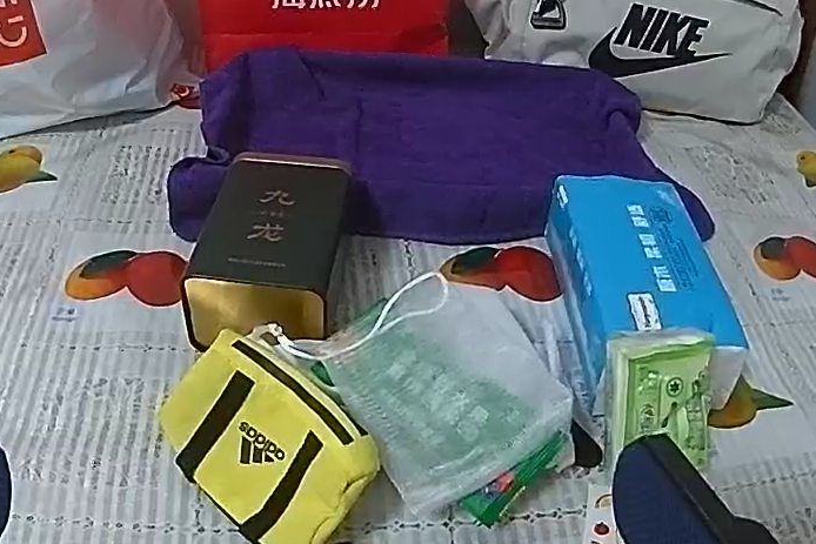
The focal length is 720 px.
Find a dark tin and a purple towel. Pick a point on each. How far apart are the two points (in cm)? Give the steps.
Dark tin: at (267, 241), depth: about 39.5 cm
Purple towel: at (420, 147), depth: about 57.6 cm
Difference in the image plane: about 13.4 cm
Depth difference = 57.6 - 39.5 = 18.1 cm
Distance = sqrt(difference in the image plane^2 + depth difference^2) = sqrt(13.4^2 + 18.1^2) = 22.5 cm
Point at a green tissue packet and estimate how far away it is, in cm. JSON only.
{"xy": [661, 394], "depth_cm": 31.2}
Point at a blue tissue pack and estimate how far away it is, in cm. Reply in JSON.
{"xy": [643, 276], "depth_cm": 37.6}
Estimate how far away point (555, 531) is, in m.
0.32
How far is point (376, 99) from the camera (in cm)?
63.1
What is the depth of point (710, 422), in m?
0.36
